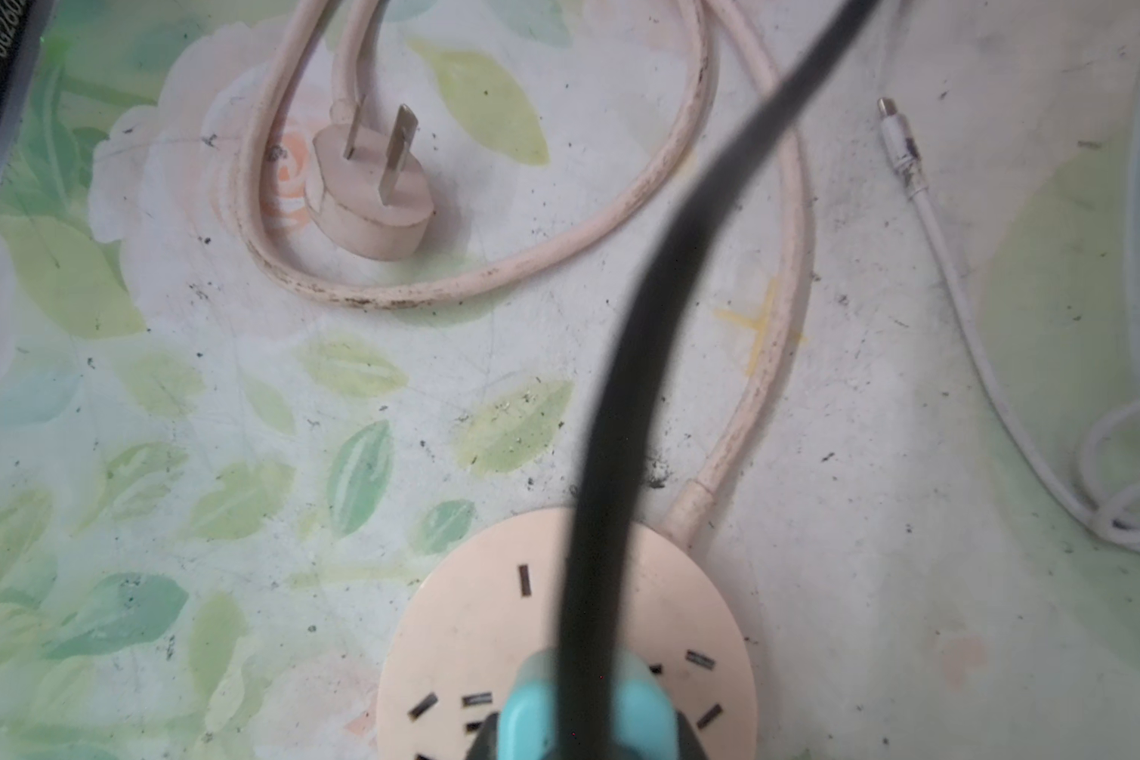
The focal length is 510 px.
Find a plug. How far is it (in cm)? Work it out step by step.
Pixel: (366, 187)
Edges: (305, 197), (423, 173)
Size in pixels = sqrt((423 - 305)^2 + (197 - 173)^2) = 120 px
Real size ≈ 3.6 cm
Depth = focal length * real size / size in pixels = 510 * 3.6 / 120 = 15.3 cm
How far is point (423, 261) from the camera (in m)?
0.175
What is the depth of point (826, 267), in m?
0.174
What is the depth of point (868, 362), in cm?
17.1
